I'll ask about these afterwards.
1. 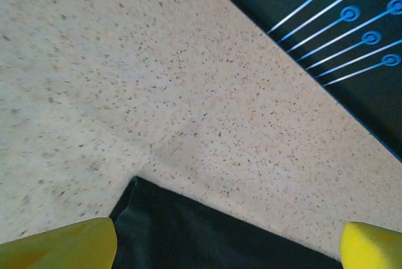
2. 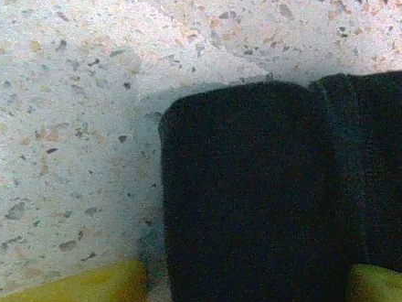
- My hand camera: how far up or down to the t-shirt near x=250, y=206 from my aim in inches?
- Up: 0.8 in
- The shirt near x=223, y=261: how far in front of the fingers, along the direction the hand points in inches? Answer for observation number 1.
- 4.7 in
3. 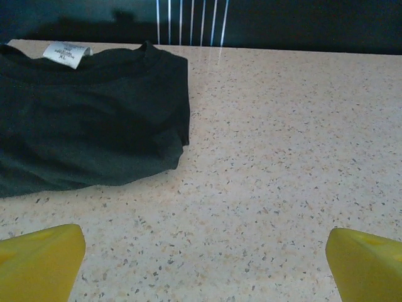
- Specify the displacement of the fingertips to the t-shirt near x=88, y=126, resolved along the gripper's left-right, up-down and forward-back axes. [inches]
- Left: 3.7 in, then up: 0.0 in, then forward: 4.5 in
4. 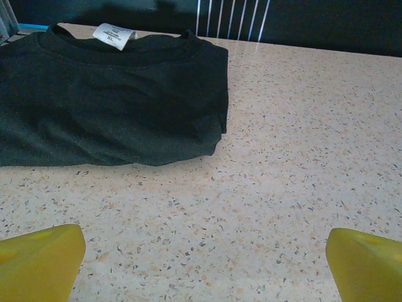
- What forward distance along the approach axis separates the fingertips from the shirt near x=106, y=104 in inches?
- 5.0 in
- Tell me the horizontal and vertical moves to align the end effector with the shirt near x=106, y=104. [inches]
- Left: 3.2 in, then up: 0.6 in
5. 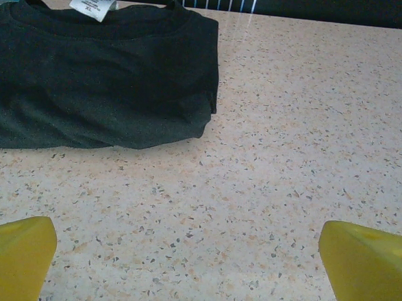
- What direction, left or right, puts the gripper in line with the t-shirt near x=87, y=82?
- Left
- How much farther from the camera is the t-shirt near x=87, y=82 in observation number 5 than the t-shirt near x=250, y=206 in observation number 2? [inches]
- 4.3 in
